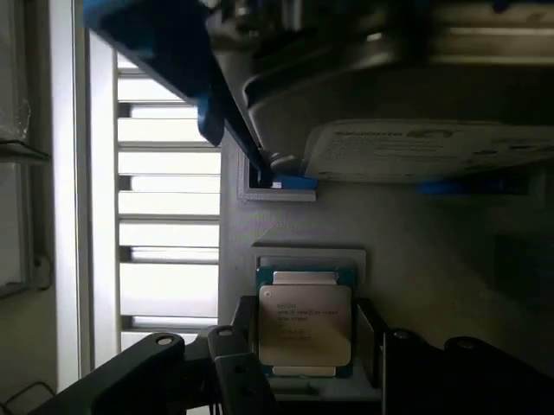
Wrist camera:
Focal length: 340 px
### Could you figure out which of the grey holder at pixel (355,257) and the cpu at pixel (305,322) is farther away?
The grey holder.

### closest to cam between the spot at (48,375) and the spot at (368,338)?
The spot at (368,338).

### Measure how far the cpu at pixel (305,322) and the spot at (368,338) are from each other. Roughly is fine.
0.03m.

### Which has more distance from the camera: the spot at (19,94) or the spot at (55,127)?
The spot at (19,94).

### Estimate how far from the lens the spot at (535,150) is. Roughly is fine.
0.08m.

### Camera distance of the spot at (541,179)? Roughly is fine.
0.14m.

